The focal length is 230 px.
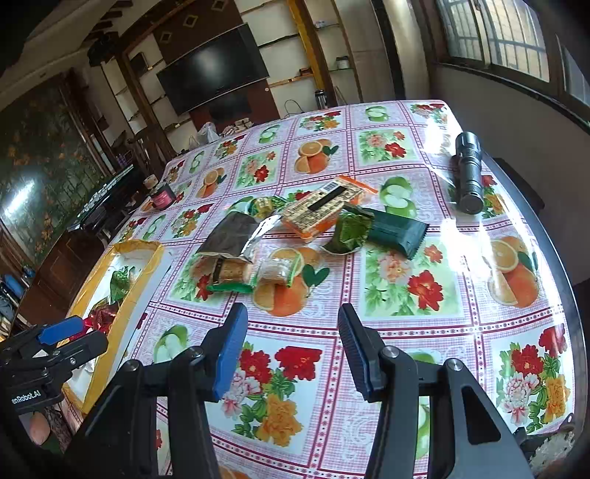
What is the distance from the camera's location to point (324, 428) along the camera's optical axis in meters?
0.128

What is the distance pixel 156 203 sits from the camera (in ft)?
1.589

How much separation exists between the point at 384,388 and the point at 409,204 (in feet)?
0.830

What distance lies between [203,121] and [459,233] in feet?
9.353

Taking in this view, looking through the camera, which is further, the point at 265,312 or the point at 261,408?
the point at 265,312

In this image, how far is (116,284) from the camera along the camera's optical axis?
0.265m

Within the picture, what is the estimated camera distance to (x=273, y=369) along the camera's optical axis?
0.175 meters

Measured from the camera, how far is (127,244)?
355 mm

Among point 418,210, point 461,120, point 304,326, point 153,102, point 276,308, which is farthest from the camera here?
point 153,102

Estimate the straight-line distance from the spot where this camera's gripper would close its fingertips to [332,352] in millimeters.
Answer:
71

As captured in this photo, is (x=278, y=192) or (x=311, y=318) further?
(x=278, y=192)

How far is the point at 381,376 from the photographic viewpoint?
64 mm

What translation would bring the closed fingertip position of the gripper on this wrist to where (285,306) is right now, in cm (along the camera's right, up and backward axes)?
(-0.8, -1.9, -8.7)

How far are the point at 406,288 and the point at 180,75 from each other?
2814 millimetres

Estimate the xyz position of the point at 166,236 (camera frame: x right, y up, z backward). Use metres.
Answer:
(-0.245, 0.024, -0.394)

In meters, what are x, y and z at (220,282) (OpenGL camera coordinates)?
(-0.079, -0.036, -0.241)

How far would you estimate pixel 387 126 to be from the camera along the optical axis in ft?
1.144

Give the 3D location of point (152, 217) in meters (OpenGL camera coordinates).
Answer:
(-0.352, 0.079, -0.491)

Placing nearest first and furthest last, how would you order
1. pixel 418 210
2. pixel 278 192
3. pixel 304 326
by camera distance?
pixel 304 326 → pixel 418 210 → pixel 278 192

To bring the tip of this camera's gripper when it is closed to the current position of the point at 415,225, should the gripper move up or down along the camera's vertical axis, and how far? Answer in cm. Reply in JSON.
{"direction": "up", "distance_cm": 6.2}

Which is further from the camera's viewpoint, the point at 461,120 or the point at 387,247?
the point at 461,120

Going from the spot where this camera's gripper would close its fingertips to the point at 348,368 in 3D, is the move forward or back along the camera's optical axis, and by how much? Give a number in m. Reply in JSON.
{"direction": "forward", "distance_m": 0.028}

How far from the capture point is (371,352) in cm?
7.5

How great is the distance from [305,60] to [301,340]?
7.867 feet

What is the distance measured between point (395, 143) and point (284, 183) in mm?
202

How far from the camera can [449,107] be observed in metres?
1.146

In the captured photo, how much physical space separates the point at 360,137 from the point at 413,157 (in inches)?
4.08
